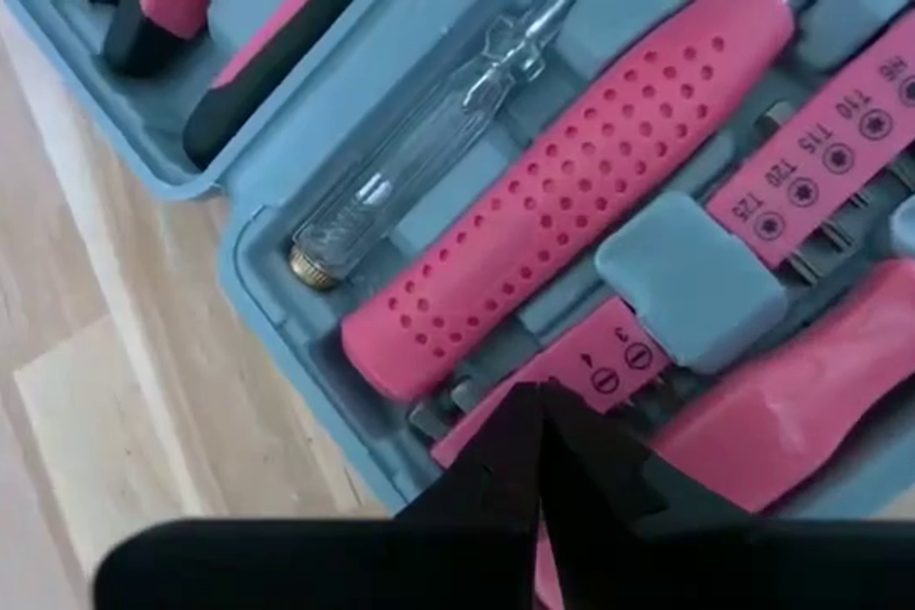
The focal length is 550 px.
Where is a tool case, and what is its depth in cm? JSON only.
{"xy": [399, 41], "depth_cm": 10.1}
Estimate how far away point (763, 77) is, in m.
0.100
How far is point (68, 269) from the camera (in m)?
0.159
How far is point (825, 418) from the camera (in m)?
0.088
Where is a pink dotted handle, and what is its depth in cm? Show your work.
Location: (662, 99)
Endpoints: (533, 146), (608, 225)
Size in the image = √((608 - 533)² + (225 - 146)²) = 109 px
True size ≈ 1.9 cm
Distance from the camera = focal length × true size / size in the image = 550 × 1.9 / 109 = 9.6 cm
